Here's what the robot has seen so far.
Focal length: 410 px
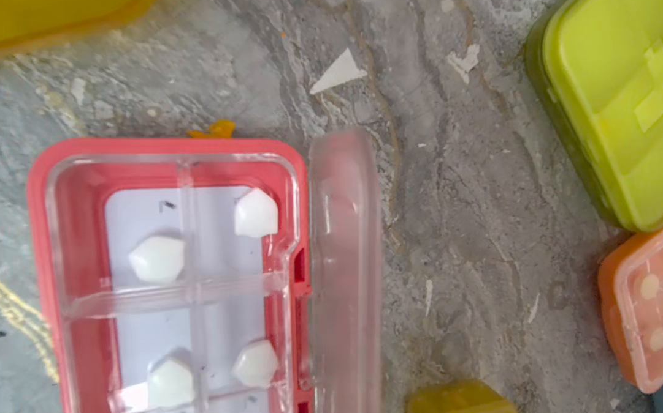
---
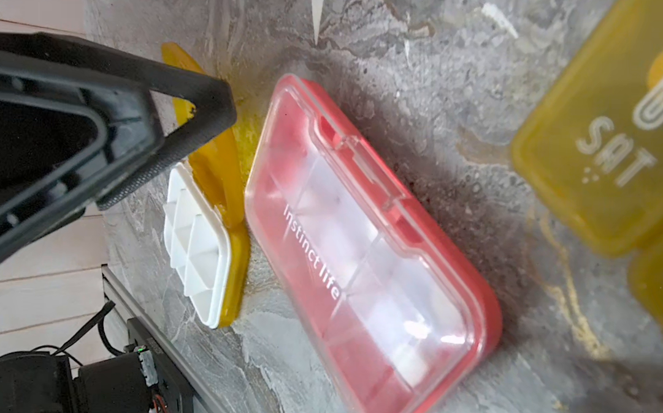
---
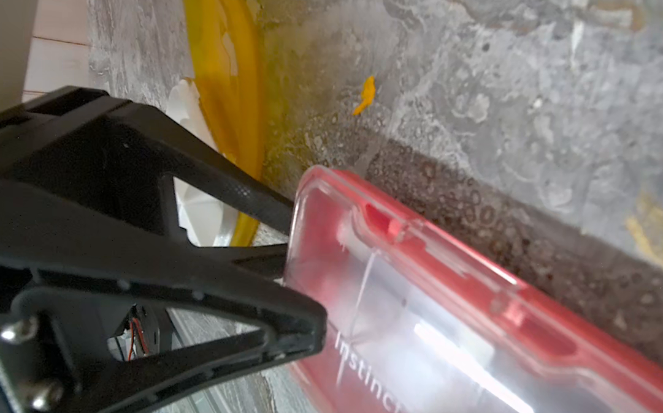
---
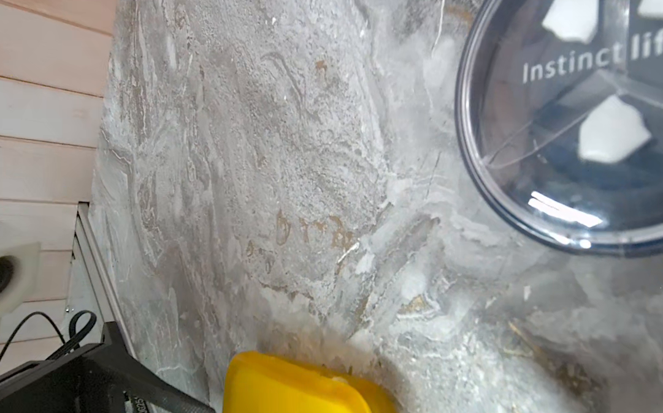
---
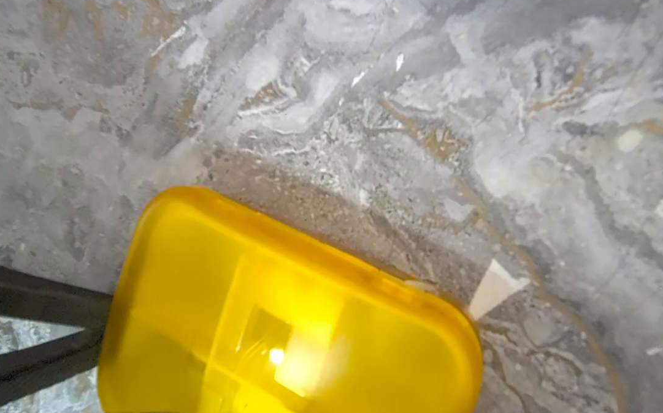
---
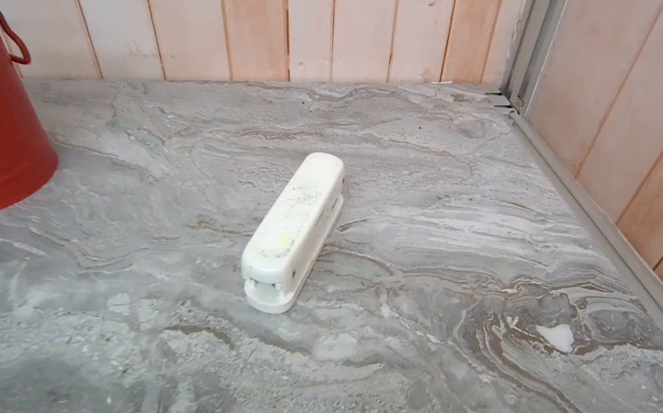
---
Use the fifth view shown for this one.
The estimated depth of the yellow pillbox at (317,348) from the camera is 0.099 m.
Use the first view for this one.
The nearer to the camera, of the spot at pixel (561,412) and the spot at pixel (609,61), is the spot at pixel (609,61).
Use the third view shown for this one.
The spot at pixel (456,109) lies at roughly 0.101 m from the camera.
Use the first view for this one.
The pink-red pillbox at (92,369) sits 0.114 m from the camera.
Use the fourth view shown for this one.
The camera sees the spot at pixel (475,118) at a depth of 0.118 m.
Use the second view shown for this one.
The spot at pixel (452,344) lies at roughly 0.099 m from the camera.
